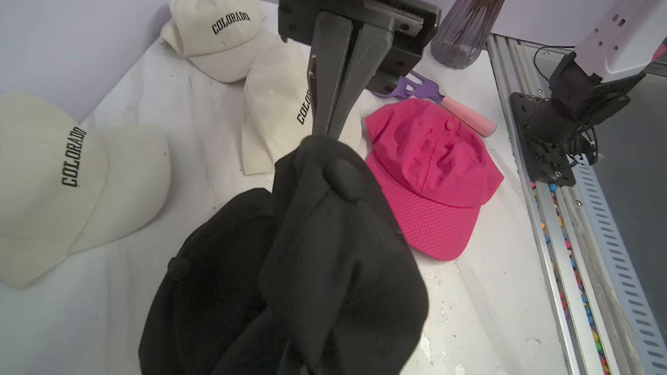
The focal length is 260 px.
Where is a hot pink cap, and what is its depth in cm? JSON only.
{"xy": [429, 162], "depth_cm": 39.1}
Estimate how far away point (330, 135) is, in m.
0.165
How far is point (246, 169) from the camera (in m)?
0.387
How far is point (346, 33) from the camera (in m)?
0.154
